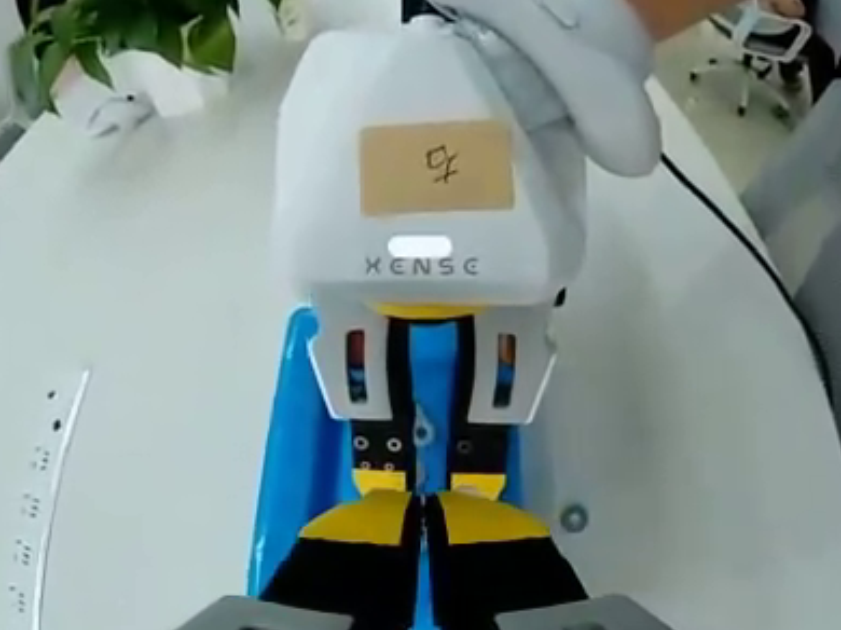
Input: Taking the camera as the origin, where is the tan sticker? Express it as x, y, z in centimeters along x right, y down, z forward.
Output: (0.0, -2.0, 7.2)
